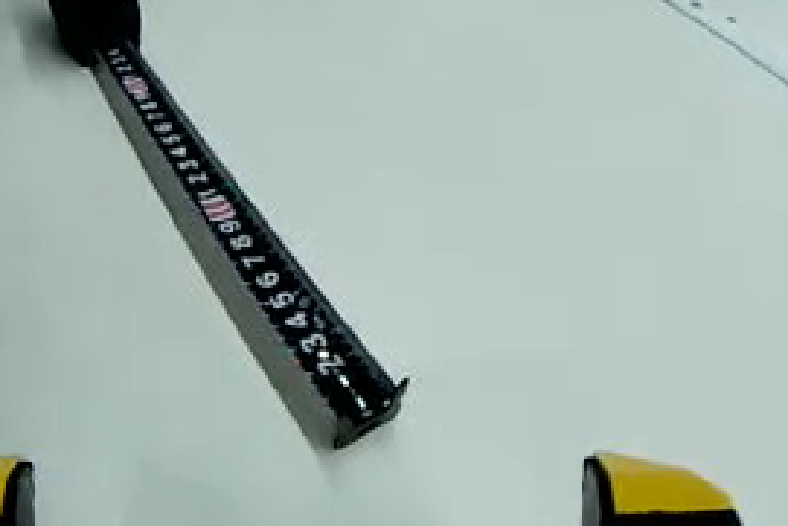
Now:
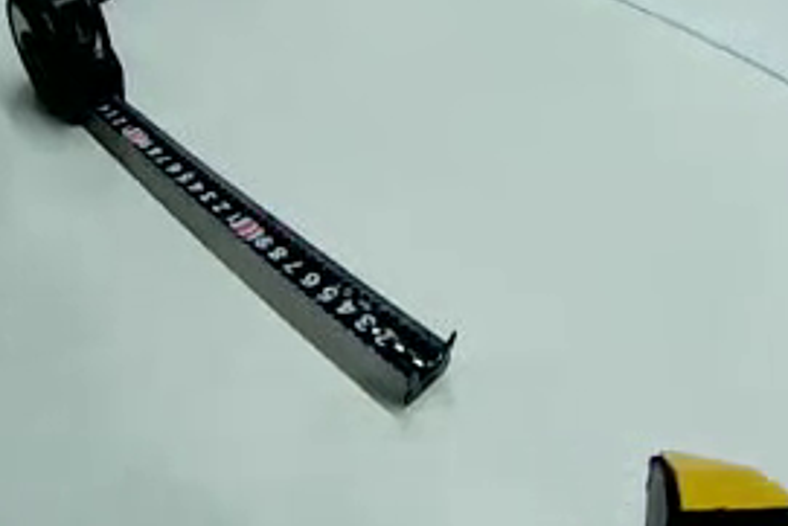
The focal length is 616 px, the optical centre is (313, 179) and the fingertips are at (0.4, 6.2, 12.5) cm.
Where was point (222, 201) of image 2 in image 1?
[201, 172]
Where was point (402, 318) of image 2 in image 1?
[356, 346]
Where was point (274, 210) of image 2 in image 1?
[248, 193]
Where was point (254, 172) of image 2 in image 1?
[249, 147]
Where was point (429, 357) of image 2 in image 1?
[374, 401]
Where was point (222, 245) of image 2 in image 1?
[187, 222]
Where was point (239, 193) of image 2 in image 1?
[221, 166]
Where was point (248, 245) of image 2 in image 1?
[211, 227]
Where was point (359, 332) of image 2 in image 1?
[302, 353]
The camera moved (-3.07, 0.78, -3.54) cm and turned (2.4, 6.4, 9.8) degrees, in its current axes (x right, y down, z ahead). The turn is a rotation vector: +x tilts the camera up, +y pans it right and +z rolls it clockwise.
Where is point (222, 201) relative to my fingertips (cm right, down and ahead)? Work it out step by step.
Same point in image 1: (201, 172)
Lens distortion: small
Without the rotation = (201, 172) rotated by (-2.4, -6.4, -9.8) degrees = (131, 224)
Shift in x = 131 - 222 = -91 px
Pixels from centre = 131 - 313 = -182 px
Depth = (focal length · move right - pixels from centre · move ahead) / shift = (616 · (-3.07) - (-182) · (-3.54)) / (-91) = (-1891.12 - 644.28) / (-91) = -2535.4 / (-91) = 27.9 cm
Right of the camera = (x - centre x) · depth / focal length = (222 - 313) · 27.9 / 616 = -4.1 cm
Down from the camera = (y - centre y) · depth / focal length = (201 - 179) · 27.9 / 616 = 1.0 cm
From the fingertips = (right, down, depth) - fingertips = (-4.1, 1.0, 27.9) - (0.4, 6.2, 12.5) = (-4.5, -5.2, 15.4) cm
Would closing now pinch that exact spot? no
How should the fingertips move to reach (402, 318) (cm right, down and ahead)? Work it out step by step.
Same point in image 1: (356, 346)
Lens distortion: small
Without the rotation = (356, 346) rotated by (-2.4, -6.4, -9.8) degrees = (318, 369)
Shift in x = 318 - 402 = -84 px
Pixels from centre = 318 - 313 = 5 px
Depth = (focal length · move right - pixels from centre · move ahead) / shift = (616 · (-3.07) - 5 · (-3.54)) / (-84) = (-1891.12 - (-17.7)) / (-84) = -1873.42 / (-84) = 22.3 cm
Right of the camera = (x - centre x) · depth / focal length = (402 - 313) · 22.3 / 616 = 3.2 cm
Down from the camera = (y - centre y) · depth / focal length = (318 - 179) · 22.3 / 616 = 5.0 cm
From the fingertips = (right, down, depth) - fingertips = (3.2, 5.0, 22.3) - (0.4, 6.2, 12.5) = (2.8, -1.2, 9.8) cm
Would closing now pinch that exact spot? no
